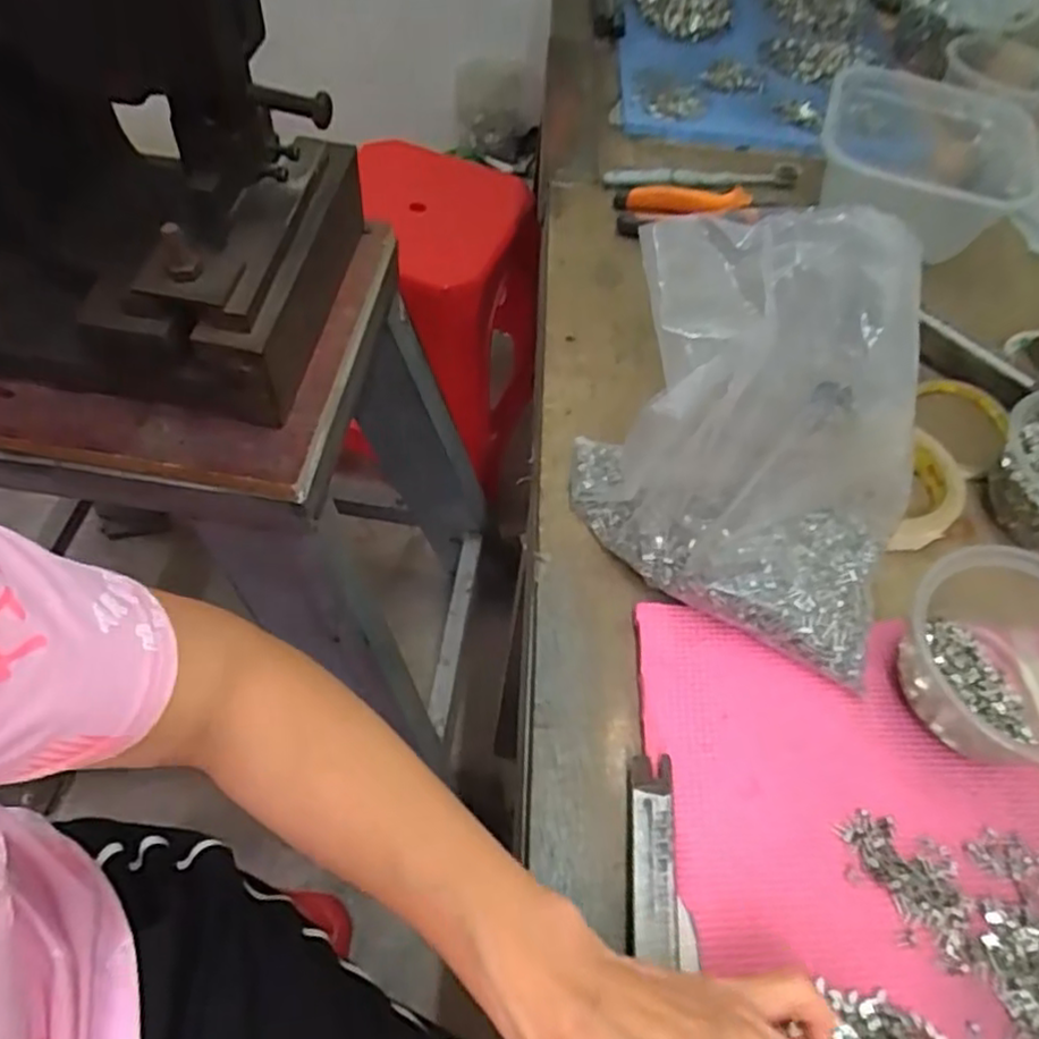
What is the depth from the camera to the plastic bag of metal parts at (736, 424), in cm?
39.2
